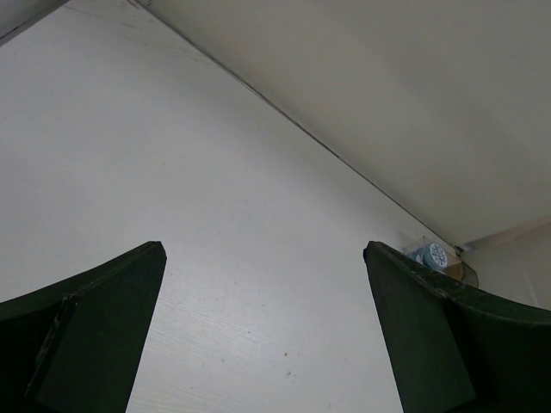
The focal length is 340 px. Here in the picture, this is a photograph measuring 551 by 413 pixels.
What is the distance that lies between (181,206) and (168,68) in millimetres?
275

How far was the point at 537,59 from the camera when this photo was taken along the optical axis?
0.589 meters

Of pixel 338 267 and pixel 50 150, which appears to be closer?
pixel 50 150

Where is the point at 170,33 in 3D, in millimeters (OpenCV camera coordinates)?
(-209, -345, 646)

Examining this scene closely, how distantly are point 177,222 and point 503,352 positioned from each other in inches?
18.16

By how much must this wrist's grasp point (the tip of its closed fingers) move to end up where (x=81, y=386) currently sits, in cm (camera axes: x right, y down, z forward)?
(-4.5, 3.0, -6.3)

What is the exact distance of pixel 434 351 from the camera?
0.291 feet

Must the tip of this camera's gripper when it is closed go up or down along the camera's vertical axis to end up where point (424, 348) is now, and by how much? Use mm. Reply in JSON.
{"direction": "down", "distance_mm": 22}

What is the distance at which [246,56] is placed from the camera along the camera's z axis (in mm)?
697

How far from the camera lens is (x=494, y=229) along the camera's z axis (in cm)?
96.0

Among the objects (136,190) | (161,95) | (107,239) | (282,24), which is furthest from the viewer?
(282,24)

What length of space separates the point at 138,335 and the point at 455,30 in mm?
684

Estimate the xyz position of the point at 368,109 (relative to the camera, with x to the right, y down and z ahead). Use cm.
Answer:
(20.0, -22.4, 73.8)

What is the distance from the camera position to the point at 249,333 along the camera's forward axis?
1.571 ft

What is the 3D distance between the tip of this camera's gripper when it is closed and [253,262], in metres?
0.393

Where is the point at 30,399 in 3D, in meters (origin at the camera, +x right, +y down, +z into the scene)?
(-0.054, 0.041, 0.073)

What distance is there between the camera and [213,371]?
16.77 inches

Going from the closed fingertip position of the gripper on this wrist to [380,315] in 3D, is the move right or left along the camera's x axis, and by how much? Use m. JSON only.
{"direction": "right", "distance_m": 0.047}

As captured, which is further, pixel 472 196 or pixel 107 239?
pixel 472 196

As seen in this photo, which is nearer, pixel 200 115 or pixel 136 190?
pixel 136 190

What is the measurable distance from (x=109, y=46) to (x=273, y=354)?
1.801ft

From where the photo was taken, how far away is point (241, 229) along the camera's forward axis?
21.64 inches

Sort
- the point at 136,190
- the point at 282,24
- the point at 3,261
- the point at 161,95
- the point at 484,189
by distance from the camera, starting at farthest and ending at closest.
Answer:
the point at 484,189, the point at 282,24, the point at 161,95, the point at 136,190, the point at 3,261

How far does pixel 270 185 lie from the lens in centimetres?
63.6

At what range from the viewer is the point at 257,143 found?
66.6cm

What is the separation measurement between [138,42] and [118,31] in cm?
3.4

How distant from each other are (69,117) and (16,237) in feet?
0.592
